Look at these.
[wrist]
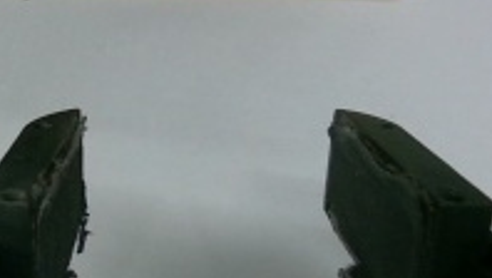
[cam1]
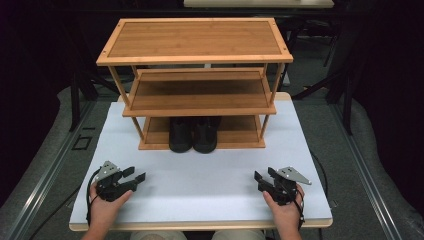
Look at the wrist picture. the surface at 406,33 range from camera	0.19 m.
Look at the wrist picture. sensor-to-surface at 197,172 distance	0.15 m.
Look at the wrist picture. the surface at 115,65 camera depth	0.19 m.
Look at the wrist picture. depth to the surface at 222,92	0.17 m.
